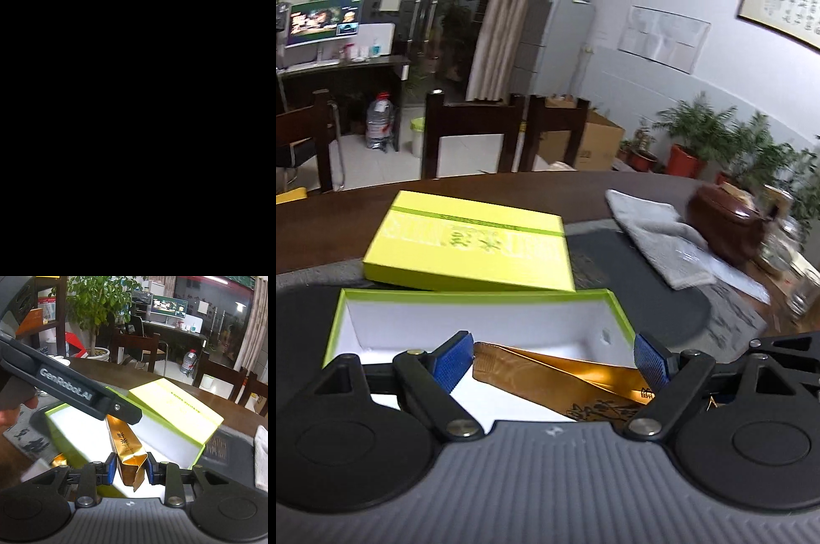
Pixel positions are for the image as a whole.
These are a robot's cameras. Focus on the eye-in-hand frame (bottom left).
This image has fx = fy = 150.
**What is the distance between the camera and the gold tea packet seen at (x=127, y=451)?
A) 18.7cm B) 12.2cm C) 8.0cm**
B

**Depth to point (x=68, y=311), please.
A) 121.7cm B) 74.6cm**
A

**Which one's further back, point (x=127, y=320) or point (x=59, y=489)?
A) point (x=59, y=489) B) point (x=127, y=320)**
B

**What's the distance to point (x=8, y=430) from the camera position?
A) 53.6cm B) 21.3cm C) 33.8cm D) 13.5cm**
C

**When you look at this photo, can you tell me which of the two, point (x=224, y=433) or point (x=208, y=359), is positioned farther away from the camera that took it?
A) point (x=224, y=433) B) point (x=208, y=359)**
B

**Guess how far point (x=19, y=354) is from the lens.
A) 14.3cm B) 6.8cm C) 9.9cm**
B

